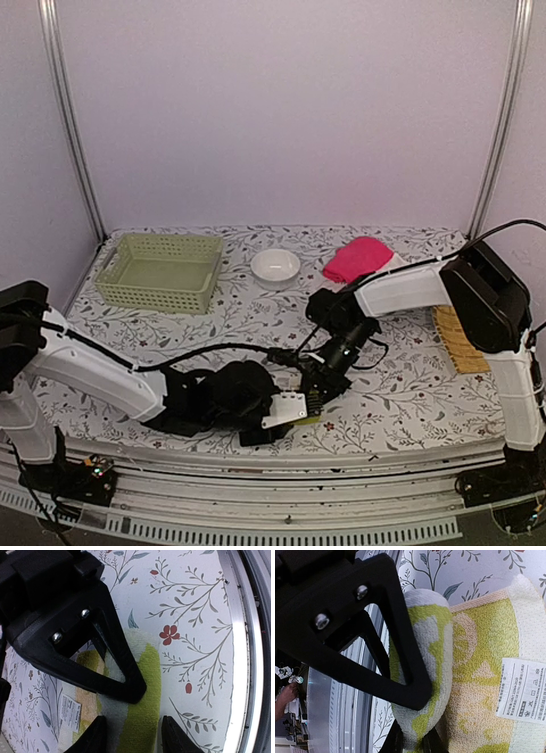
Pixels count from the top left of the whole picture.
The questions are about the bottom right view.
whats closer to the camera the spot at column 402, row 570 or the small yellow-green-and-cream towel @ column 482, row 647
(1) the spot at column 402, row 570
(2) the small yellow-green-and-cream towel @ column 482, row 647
(2)

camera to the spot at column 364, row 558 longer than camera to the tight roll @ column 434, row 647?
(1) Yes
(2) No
(1)

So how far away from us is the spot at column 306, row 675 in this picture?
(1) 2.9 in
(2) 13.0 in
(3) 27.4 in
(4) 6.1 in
(3)

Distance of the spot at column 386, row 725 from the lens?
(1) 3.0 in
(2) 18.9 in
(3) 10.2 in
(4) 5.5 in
(4)

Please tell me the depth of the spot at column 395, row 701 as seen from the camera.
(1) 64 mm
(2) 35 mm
(1)

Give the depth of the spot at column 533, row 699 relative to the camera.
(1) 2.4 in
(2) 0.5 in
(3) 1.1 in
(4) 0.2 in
(1)

